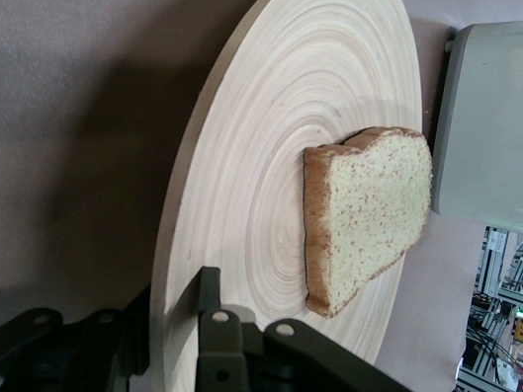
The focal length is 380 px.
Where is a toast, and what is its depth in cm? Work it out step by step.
Location: (370, 214)
Edges: (367, 128), (367, 282)
Size in pixels = 282 - 128 = 154 px
Real size ≈ 11.1 cm
Depth = focal length · real size / size in pixels = 380 · 11.1 / 154 = 27.4 cm
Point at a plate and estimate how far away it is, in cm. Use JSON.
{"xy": [286, 115], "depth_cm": 19.8}
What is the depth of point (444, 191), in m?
0.475
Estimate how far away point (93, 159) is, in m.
0.151
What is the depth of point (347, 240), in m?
0.243
